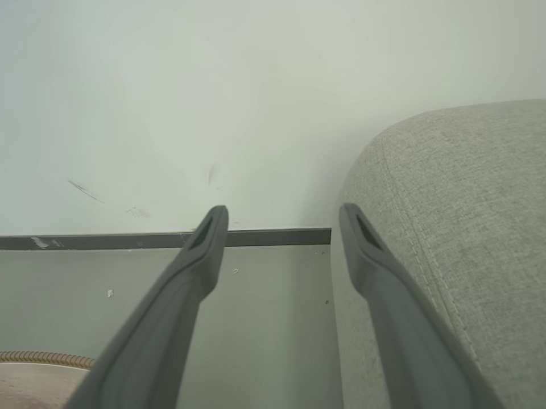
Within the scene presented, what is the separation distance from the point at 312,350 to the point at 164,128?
0.381m

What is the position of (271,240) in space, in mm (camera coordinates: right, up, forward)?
(-1, -68, 538)

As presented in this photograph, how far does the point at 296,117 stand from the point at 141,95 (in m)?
0.205

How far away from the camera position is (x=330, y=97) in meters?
0.343

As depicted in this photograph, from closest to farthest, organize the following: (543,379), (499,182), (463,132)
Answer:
(543,379) < (499,182) < (463,132)

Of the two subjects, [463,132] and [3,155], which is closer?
[463,132]

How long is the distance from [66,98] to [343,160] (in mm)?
397

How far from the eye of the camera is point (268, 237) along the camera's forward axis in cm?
53.4

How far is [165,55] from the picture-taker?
1.068ft

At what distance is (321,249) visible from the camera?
0.524 metres

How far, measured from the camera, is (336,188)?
44.2 cm

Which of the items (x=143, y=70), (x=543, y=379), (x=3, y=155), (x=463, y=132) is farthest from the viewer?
(x=3, y=155)

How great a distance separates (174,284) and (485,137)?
18.8cm

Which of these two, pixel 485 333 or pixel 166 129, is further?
pixel 166 129

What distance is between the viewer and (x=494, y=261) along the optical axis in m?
0.114

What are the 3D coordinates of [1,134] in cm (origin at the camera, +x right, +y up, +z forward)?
(-43.2, 11.2, 42.4)

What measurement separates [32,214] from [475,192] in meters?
0.724

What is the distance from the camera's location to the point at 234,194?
1.542ft

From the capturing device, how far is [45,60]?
340mm

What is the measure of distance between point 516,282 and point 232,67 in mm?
326

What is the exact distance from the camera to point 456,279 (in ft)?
0.384

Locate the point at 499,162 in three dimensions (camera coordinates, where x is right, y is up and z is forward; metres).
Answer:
(0.121, 0.023, 0.148)

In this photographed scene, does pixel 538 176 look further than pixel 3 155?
No
